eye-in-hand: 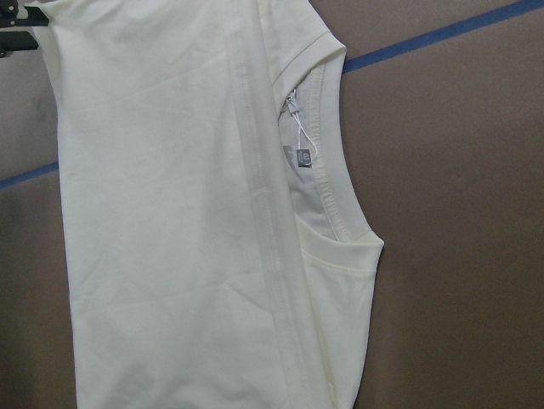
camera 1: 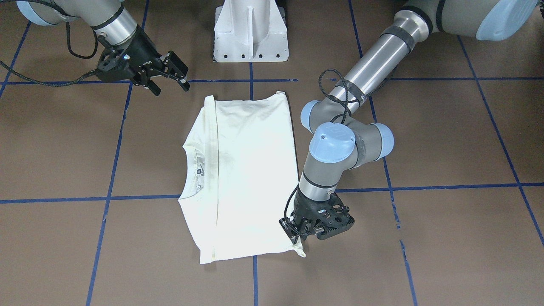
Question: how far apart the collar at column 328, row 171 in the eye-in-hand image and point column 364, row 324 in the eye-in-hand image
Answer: approximately 0.124 m

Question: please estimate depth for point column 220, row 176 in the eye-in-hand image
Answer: approximately 0.362 m

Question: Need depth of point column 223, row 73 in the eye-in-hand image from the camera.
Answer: approximately 0.368 m

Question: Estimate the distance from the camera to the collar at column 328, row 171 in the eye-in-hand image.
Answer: approximately 0.322 m

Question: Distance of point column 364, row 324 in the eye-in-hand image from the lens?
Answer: approximately 0.304 m

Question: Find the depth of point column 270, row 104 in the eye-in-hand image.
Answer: approximately 0.342 m

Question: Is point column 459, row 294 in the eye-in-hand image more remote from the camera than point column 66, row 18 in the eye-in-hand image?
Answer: no

